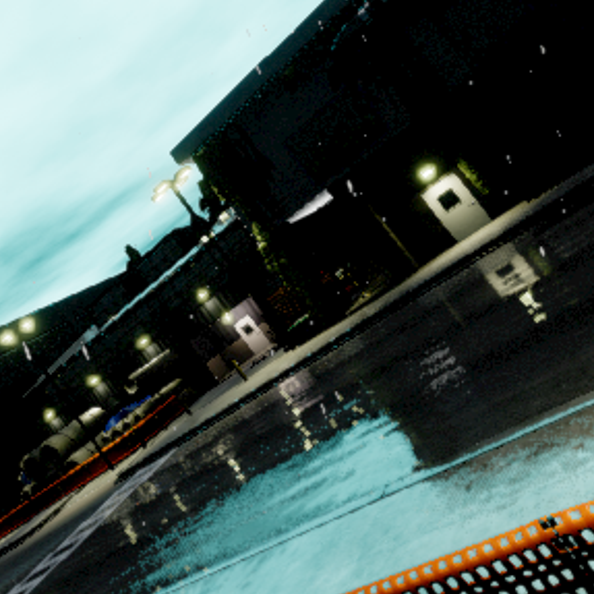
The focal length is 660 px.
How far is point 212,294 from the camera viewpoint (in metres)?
42.7

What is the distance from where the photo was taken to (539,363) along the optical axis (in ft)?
34.9

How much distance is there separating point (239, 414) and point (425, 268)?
30.8 feet

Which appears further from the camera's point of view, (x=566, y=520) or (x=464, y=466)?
(x=464, y=466)

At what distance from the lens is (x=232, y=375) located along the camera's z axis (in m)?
43.0

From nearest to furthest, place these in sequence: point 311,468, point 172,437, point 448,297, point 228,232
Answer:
point 311,468, point 448,297, point 172,437, point 228,232

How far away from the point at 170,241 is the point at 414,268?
2257cm

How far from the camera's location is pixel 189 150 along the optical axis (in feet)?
96.0

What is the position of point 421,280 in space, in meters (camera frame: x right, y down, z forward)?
(4.21, -0.62, 25.10)

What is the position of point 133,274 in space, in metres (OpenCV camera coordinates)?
(-12.27, -1.69, 47.75)

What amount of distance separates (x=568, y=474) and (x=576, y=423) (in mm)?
988

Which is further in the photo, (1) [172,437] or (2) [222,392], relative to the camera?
(2) [222,392]

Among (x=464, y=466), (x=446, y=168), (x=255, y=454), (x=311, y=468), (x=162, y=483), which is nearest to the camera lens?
(x=464, y=466)

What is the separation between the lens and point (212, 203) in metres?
73.1

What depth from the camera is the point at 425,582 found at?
13.3 feet

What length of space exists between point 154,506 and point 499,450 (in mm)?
14151

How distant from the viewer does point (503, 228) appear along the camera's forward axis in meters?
23.6

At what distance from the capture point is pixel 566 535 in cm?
370

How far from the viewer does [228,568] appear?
386 inches

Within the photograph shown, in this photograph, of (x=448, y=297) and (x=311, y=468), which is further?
(x=448, y=297)

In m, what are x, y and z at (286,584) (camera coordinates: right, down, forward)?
(-0.18, 3.41, 8.06)

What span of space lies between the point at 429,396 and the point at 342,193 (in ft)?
56.0

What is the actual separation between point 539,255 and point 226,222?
27.9 m
